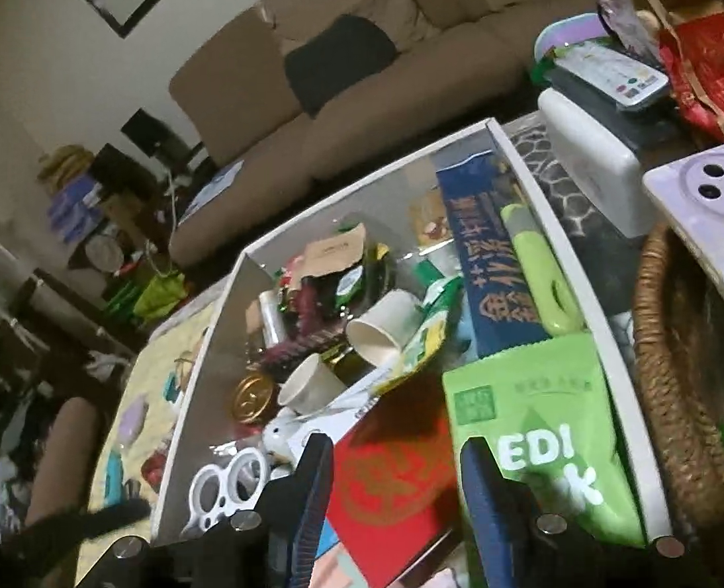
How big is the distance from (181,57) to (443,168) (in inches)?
66.70

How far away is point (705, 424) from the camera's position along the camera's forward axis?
0.15m

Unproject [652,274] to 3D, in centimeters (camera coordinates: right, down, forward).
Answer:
(16.0, -1.6, 18.5)

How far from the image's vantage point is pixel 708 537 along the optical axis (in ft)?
0.31

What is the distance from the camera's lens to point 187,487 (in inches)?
10.95

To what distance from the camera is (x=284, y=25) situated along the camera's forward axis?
121.7 cm

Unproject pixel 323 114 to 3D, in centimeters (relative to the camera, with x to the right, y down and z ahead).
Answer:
(-12.6, -56.8, 119.6)

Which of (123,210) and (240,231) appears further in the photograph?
(123,210)

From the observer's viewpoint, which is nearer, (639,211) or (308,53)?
(639,211)

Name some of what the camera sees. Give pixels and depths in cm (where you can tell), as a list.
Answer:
- full box (623, 389): 13.4 cm
- white ring toy (225, 487)

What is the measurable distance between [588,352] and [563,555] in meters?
0.12

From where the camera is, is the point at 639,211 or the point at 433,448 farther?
the point at 639,211

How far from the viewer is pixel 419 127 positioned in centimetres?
96.1

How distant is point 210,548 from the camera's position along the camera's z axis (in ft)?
0.21

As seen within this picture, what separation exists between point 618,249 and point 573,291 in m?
0.15

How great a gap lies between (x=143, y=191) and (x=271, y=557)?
223.0 centimetres

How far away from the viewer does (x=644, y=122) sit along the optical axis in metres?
0.20

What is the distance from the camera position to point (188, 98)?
150.5cm
